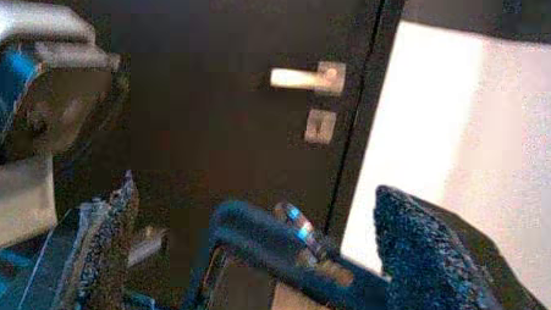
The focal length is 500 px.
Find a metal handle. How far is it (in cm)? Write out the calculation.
Pixel: (326, 82)
Opposite edges: (272, 72), (343, 80)
Apparent size = sqrt((343 - 272)**2 + (80 - 72)**2) = 71 px
Real size ~ 12.7 cm
Distance from the camera = focal length * real size / apparent size = 500 * 12.7 / 71 = 89.4 cm
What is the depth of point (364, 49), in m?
0.860
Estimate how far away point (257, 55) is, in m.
0.861
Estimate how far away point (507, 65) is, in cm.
85.8
